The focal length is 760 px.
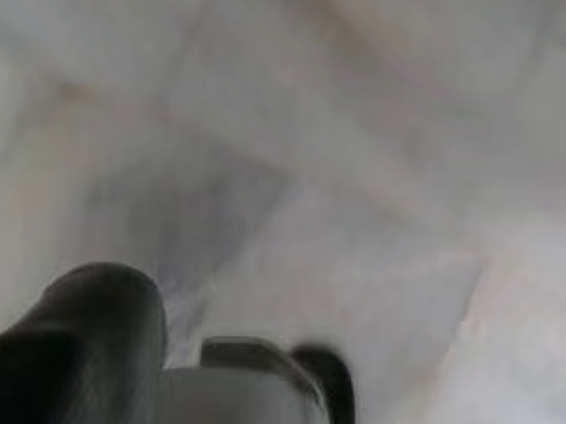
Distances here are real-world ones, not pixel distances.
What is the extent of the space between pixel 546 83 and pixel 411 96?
111 mm

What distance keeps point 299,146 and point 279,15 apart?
0.115m

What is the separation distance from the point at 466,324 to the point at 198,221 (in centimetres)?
24.4

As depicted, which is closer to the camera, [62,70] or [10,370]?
[10,370]

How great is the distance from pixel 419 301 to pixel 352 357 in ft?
0.241

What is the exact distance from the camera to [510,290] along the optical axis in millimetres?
604

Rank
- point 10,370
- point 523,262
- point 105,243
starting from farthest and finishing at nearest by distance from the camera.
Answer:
point 105,243
point 523,262
point 10,370

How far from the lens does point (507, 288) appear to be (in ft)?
1.986

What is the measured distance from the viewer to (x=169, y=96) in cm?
67.7

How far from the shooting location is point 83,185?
68.0 cm

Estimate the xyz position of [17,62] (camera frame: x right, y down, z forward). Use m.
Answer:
(-0.236, -0.132, 0.705)

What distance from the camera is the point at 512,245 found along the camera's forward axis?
609mm

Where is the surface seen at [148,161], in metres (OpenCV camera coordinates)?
(-0.116, -0.042, 0.673)

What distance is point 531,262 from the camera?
0.604m

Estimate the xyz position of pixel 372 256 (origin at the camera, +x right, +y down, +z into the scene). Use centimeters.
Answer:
(7.6, 3.8, 62.8)

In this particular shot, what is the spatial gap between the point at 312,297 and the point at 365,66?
0.201m

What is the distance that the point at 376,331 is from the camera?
62.0 cm

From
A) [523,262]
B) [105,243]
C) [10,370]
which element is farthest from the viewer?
[105,243]

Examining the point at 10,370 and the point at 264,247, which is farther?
the point at 264,247

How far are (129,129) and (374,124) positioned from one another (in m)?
0.215

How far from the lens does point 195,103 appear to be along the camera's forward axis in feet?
2.205

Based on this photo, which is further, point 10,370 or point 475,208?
point 475,208

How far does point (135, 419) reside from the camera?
0.084 meters
